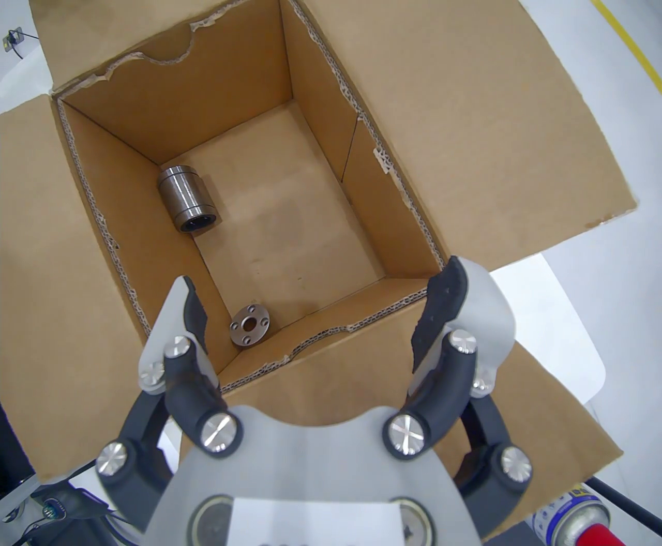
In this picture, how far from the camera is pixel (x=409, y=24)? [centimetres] I'd say 17.6 centimetres.
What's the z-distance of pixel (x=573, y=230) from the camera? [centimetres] 14.5 centimetres, roughly.
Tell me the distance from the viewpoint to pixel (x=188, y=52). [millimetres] Depth: 224 millimetres.
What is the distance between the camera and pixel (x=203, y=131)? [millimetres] I'd say 327 millimetres.
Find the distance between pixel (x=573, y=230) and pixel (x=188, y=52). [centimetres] My estimate is 35.1 centimetres.
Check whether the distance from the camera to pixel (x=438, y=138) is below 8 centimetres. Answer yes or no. No.
